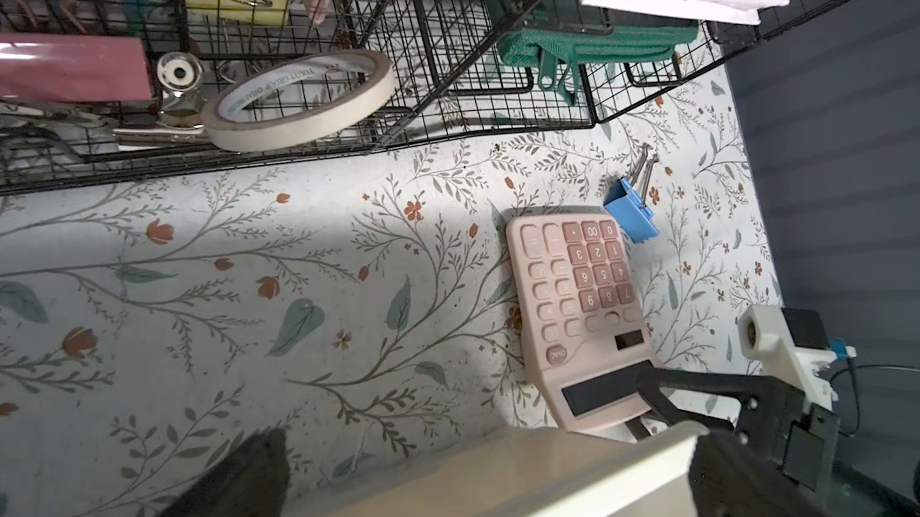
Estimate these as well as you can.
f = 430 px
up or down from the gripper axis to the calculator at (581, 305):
down
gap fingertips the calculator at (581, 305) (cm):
24
